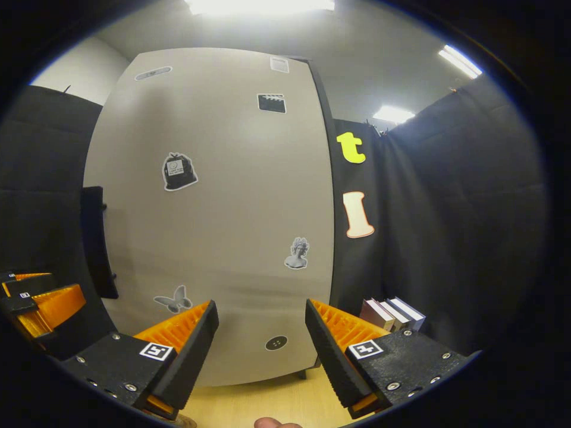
<question>which is deeper the spot at x=416, y=282 or the spot at x=189, y=350
A. the spot at x=189, y=350 B. the spot at x=416, y=282</question>
<answer>B. the spot at x=416, y=282</answer>
<question>Compute the norm of the vector from the spot at x=368, y=290 to the spot at x=385, y=259.
A. 0.169 m B. 0.274 m</question>
<answer>A. 0.169 m</answer>
<question>I'd like to know the distance between the spot at x=383, y=204 and the spot at x=348, y=337.
A. 1.237 m B. 0.823 m</question>
<answer>B. 0.823 m</answer>
<question>How much extra depth does the spot at x=368, y=290 have over the spot at x=348, y=337?
A. 0.631 m B. 1.338 m</question>
<answer>A. 0.631 m</answer>
<question>Roughly how far is the spot at x=416, y=282 from the spot at x=189, y=350 in the actual scene?
A. 1.492 m B. 0.793 m</question>
<answer>B. 0.793 m</answer>
<question>How much distance separates the camera from the spot at x=383, y=204?
A. 0.175 m B. 0.371 m C. 0.785 m</question>
<answer>C. 0.785 m</answer>
<question>Depth to the spot at x=402, y=198, please.
A. 1.186 m B. 0.716 m</question>
<answer>B. 0.716 m</answer>
<question>the depth at the spot at x=385, y=259?
A. 1.069 m B. 0.725 m C. 1.576 m</question>
<answer>B. 0.725 m</answer>
